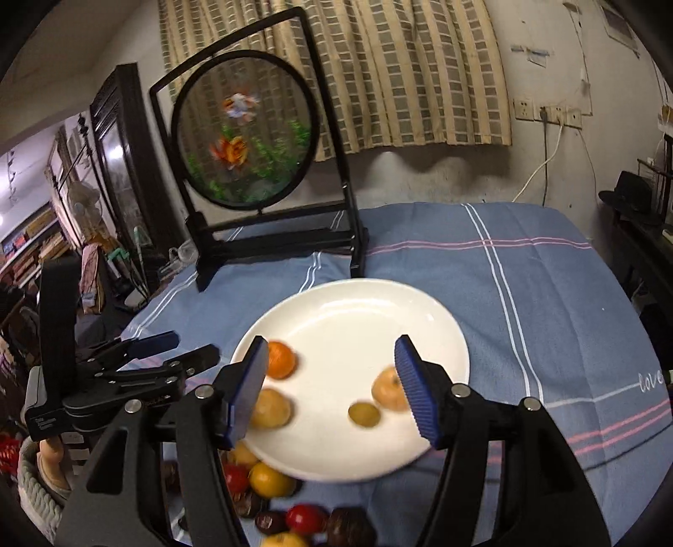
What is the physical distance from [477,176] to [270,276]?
0.87 m

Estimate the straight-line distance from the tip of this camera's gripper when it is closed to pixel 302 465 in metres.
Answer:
0.13

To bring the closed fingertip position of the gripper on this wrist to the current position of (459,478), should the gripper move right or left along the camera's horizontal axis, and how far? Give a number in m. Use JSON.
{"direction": "right", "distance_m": 0.028}

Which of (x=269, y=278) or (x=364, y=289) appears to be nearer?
(x=364, y=289)

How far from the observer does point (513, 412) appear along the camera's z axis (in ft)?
0.21

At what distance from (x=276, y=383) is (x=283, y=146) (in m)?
0.35

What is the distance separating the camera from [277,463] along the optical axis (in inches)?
6.60

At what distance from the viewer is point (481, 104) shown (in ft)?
2.01

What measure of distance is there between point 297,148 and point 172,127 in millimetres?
273

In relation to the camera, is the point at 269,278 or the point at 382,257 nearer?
the point at 382,257

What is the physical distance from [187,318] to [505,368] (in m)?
0.49

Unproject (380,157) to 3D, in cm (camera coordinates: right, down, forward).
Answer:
(18.6, -46.6, 94.2)

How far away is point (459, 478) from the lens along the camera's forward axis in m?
0.04

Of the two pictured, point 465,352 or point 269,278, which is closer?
point 465,352

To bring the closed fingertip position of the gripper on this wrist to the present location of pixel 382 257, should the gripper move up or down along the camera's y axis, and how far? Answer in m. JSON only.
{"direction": "up", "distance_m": 0.065}

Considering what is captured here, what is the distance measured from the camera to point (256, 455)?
0.18 metres

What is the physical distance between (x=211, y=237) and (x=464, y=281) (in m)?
0.51

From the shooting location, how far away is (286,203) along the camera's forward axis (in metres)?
1.18

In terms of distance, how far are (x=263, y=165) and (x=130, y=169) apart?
4.419 feet

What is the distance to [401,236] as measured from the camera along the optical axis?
457mm

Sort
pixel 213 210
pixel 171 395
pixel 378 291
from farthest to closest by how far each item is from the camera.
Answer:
pixel 213 210 → pixel 378 291 → pixel 171 395

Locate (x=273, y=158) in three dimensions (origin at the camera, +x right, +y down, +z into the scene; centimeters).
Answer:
(-9.9, -19.4, 39.2)

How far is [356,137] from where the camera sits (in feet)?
2.71

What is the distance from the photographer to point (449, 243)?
40.0cm

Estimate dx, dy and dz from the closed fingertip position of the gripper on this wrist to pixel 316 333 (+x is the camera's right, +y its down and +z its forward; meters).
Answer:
(-0.022, 0.038, 0.191)

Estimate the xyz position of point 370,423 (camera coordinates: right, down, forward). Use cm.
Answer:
(3.2, 13.0, 19.8)

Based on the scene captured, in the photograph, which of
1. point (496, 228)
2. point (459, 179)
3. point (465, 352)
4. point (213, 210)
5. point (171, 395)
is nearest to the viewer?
point (171, 395)
